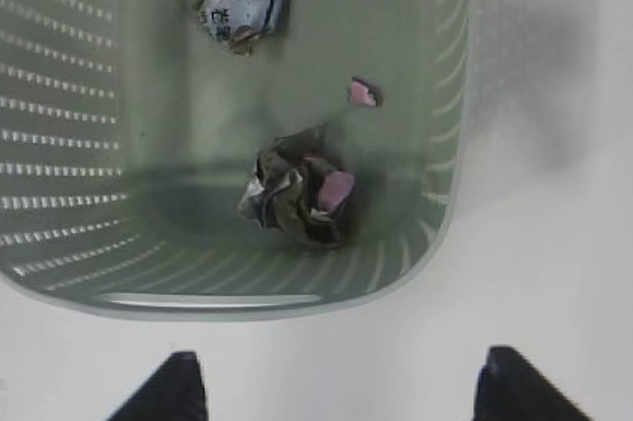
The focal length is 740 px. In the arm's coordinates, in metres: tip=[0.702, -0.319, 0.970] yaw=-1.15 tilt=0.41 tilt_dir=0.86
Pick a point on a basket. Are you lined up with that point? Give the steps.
Basket: pixel (439, 62)
Spot straight below the gripper: (385, 289)
Offset right in the image ~ 0.012 m
Offset up in the image ~ 0.074 m
Image right, in the arm's axes = (cos(yaw), sin(yaw)) = (cos(-1.15), sin(-1.15)) = (0.408, -0.913)
Image up, in the arm's axes = (-sin(yaw), cos(yaw)) = (0.913, 0.408)
Move = offset right * image right + offset up * image up = 0.012 * (0.408, -0.913) + 0.074 * (0.913, 0.408) = (0.072, 0.019) m
Target = tip + move = (0.702, -0.319) + (0.072, 0.019) = (0.774, -0.300) m
Distance to move = sqrt(0.072**2 + 0.019**2) = 0.074 m
Lined up (within 0.02 m)? 0.074 >= 0.02, so no
